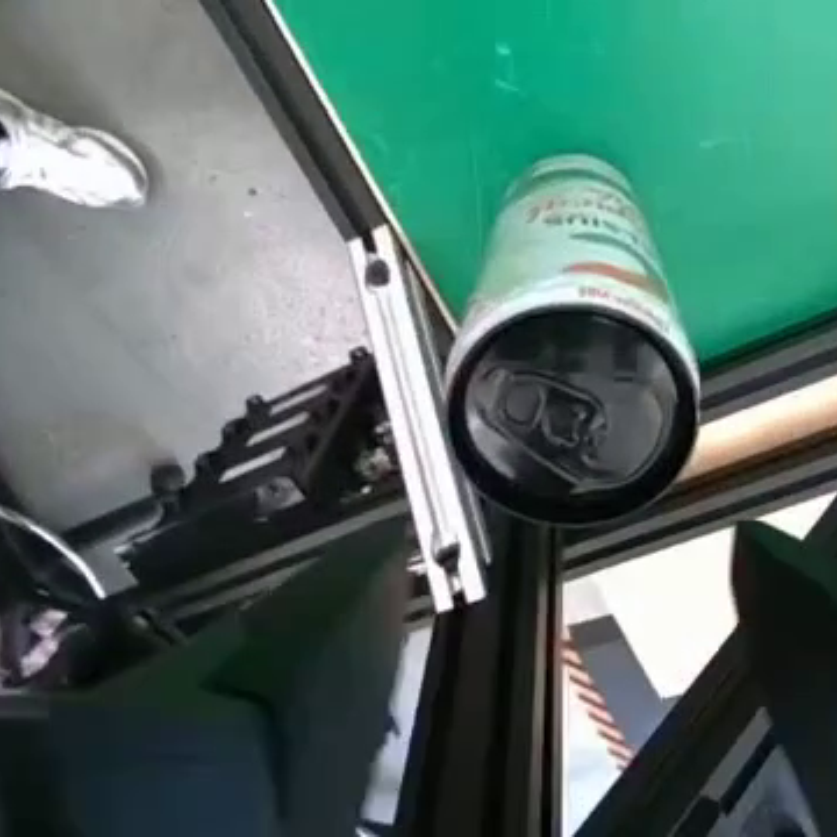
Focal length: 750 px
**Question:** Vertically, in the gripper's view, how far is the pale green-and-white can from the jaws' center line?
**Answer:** Up 10 mm

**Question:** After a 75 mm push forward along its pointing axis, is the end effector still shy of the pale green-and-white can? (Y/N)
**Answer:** N

